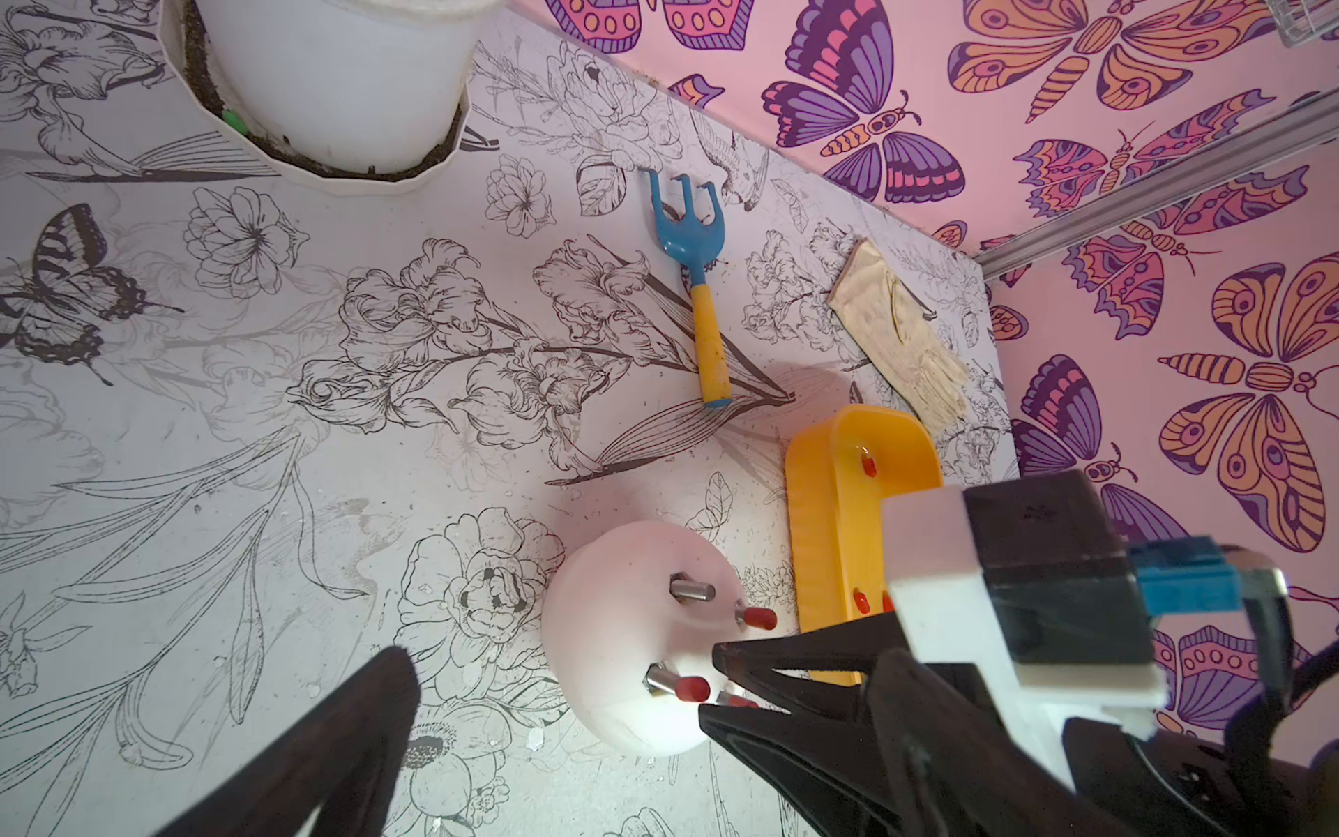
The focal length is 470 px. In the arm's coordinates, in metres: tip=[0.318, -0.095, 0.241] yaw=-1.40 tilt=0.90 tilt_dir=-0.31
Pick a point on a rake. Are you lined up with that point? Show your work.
Rake: pixel (695, 289)
Spot straight below the gripper: (456, 602)
Error right in the picture ≈ 0.172 m
Error up in the picture ≈ 0.240 m
Picture right, in the arm's axes = (cos(yaw), sin(yaw)) = (cos(-1.40), sin(-1.40)) = (0.170, -0.985)
Picture up, in the arm's axes = (-sin(yaw), cos(yaw)) = (0.985, 0.170)
Move = error right × picture right + error up × picture up = 0.172 × (0.170, -0.985) + 0.240 × (0.985, 0.170) = (0.266, -0.129) m
Goal = tip + move = (0.318, -0.095) + (0.266, -0.129) = (0.584, -0.224) m
Distance to move = √(0.266² + (-0.129)²) = 0.296 m
Lined up (within 0.02 m)? 0.296 ≥ 0.02, so no
